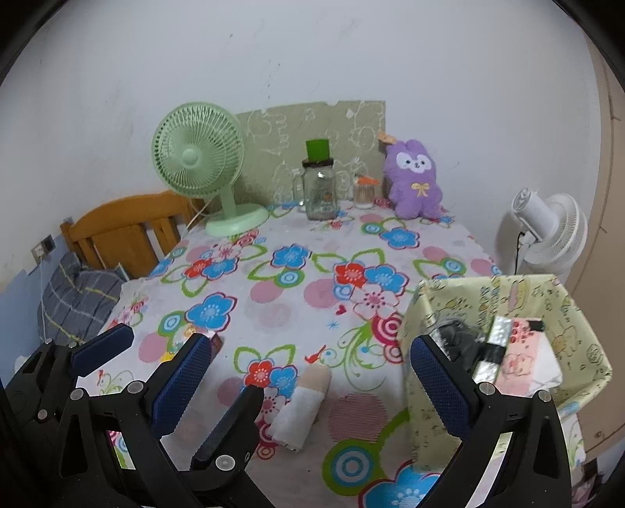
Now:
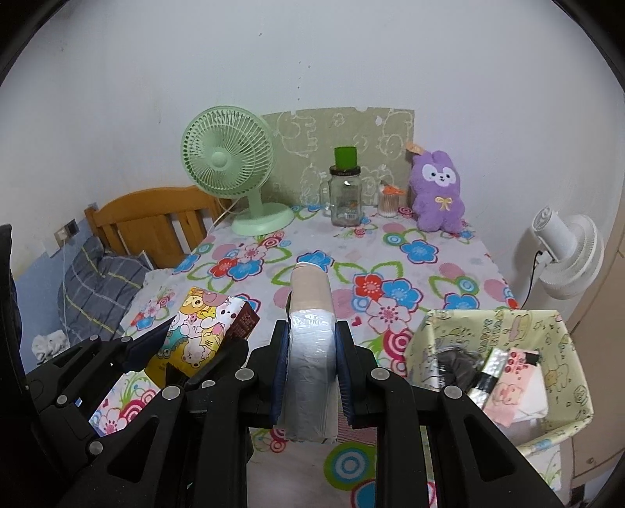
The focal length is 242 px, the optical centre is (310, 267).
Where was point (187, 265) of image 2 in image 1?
[161, 269]
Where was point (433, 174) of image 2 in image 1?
[407, 162]
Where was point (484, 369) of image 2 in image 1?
[490, 340]
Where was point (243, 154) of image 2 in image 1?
[213, 150]
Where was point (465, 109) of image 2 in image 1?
[436, 97]
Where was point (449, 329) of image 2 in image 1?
[444, 302]
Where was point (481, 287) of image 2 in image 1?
[468, 266]
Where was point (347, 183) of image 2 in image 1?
[320, 175]
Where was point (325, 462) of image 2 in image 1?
[323, 465]
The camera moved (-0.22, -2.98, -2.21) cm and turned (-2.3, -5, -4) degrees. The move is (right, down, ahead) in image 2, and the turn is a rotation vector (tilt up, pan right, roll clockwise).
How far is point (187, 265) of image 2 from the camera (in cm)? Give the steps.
In image 1: (161, 269)
Lens distortion: too large to triangulate
Estimated depth ≈ 50.3 cm
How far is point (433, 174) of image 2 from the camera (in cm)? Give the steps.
In image 1: (407, 162)
Lens distortion: too large to triangulate
Estimated depth ≈ 48.8 cm
